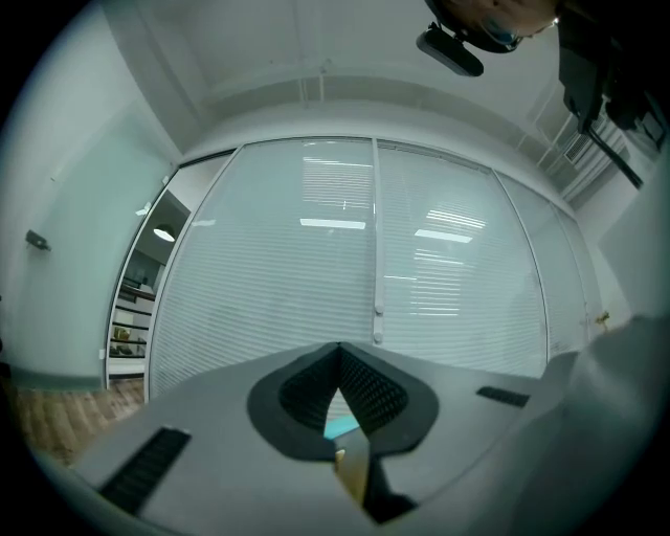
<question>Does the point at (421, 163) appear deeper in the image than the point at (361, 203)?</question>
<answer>yes</answer>
